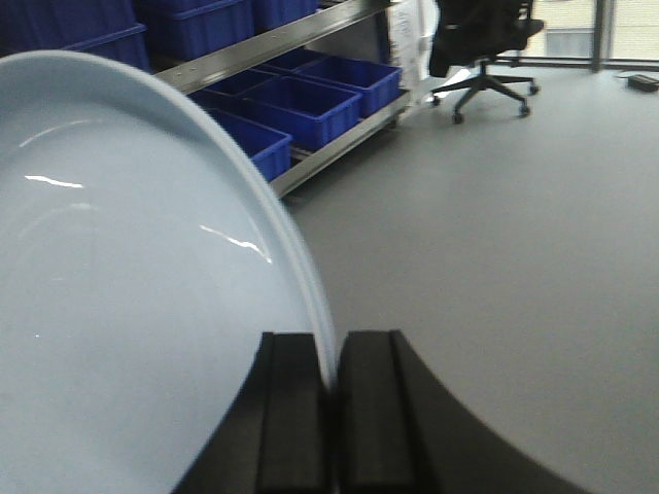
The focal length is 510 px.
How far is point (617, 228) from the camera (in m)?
1.724
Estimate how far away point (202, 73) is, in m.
1.669
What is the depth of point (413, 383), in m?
0.092
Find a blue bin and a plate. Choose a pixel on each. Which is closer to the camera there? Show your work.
Blue bin: at (325, 118), depth ≈ 208.8 cm
Plate: at (151, 254), depth ≈ 17.8 cm
Comparison: 17.8 < 208.8
Answer: plate
